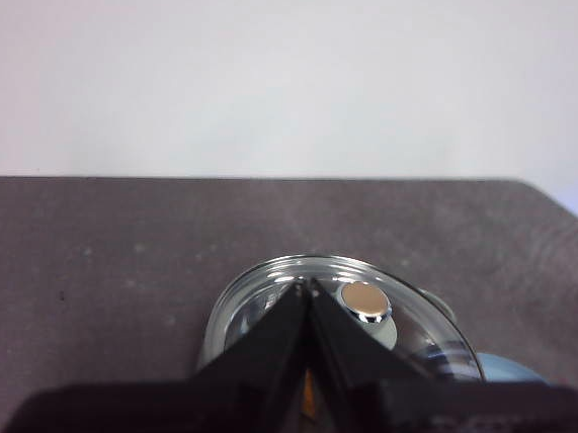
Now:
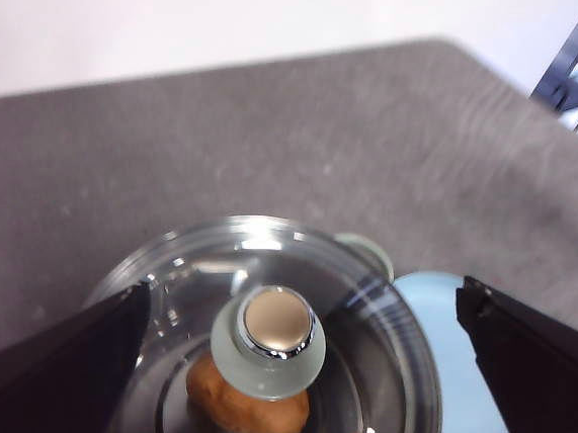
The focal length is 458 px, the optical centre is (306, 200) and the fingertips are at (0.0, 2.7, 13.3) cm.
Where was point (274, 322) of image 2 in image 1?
[362, 301]
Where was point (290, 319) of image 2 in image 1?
[374, 301]
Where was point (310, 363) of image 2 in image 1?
[387, 335]
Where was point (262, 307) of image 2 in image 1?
[355, 290]
